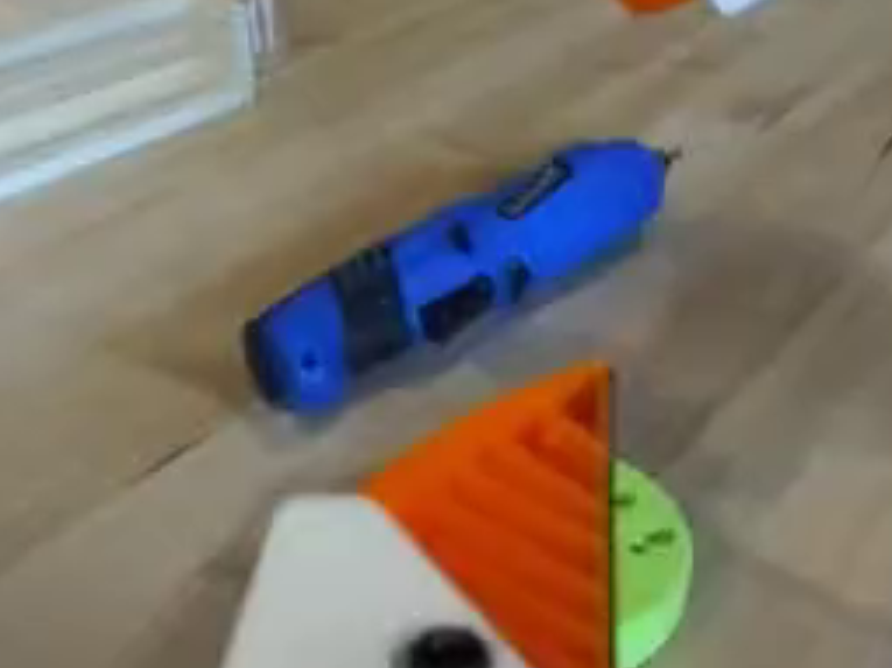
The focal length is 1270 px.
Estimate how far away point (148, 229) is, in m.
0.56
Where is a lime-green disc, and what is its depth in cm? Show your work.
Location: (652, 533)
Edge pixels: (652, 480), (652, 655)
Size in the image = 655 − 480 = 175 px
Actual size ≈ 5.6 cm
Distance = focal length × actual size / size in the image = 1270 × 5.6 / 175 = 40.6 cm
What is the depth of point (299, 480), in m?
0.43
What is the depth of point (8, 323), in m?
0.49
